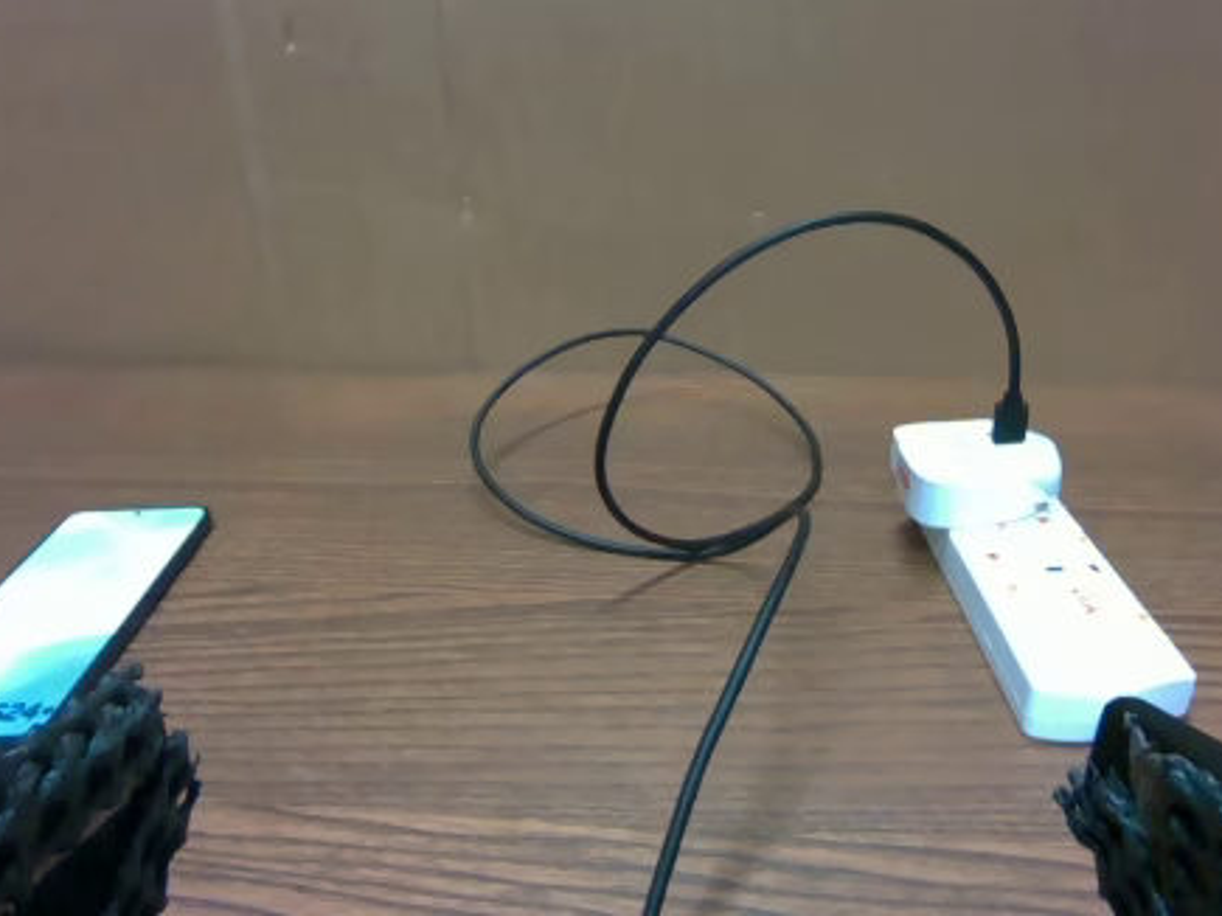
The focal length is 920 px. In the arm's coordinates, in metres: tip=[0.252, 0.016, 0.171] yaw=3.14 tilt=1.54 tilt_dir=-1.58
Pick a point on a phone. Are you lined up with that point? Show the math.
Phone: at (49, 630)
Going straight down, the gripper lands: below the picture
Gap right in the picture ~ -0.258 m
Gap up in the picture ~ 0.232 m
Picture right, in the arm's axes = (cos(yaw), sin(yaw)) = (cos(3.14), sin(3.14)) = (-1.000, 0.002)
Picture up, in the arm's axes = (-sin(yaw), cos(yaw)) = (-0.002, -1.000)
Move = gap right * picture right + gap up * picture up = -0.258 * (-1.000, 0.002) + 0.232 * (-0.002, -1.000) = (0.258, -0.233) m
New position = tip + move = (0.252, 0.016) + (0.258, -0.233) = (0.510, -0.217) m
Distance to move = sqrt(0.258**2 + (-0.233)**2) = 0.348 m
Lined up (within 0.02 m)? 0.348 >= 0.02, so no
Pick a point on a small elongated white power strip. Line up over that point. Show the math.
Small elongated white power strip: at (1080, 650)
Going straight down, the gripper lands: below the picture
Gap right in the picture ~ 0.156 m
Gap up in the picture ~ 0.191 m
Picture right, in the arm's axes = (cos(yaw), sin(yaw)) = (cos(3.14), sin(3.14)) = (-1.000, 0.002)
Picture up, in the arm's axes = (-sin(yaw), cos(yaw)) = (-0.002, -1.000)
Move = gap right * picture right + gap up * picture up = 0.156 * (-1.000, 0.002) + 0.191 * (-0.002, -1.000) = (-0.156, -0.191) m
New position = tip + move = (0.252, 0.016) + (-0.156, -0.191) = (0.096, -0.175) m
Distance to move = sqrt((-0.156)**2 + (-0.191)**2) = 0.247 m
Already lined up (within 0.02 m)? 0.247 >= 0.02, so no
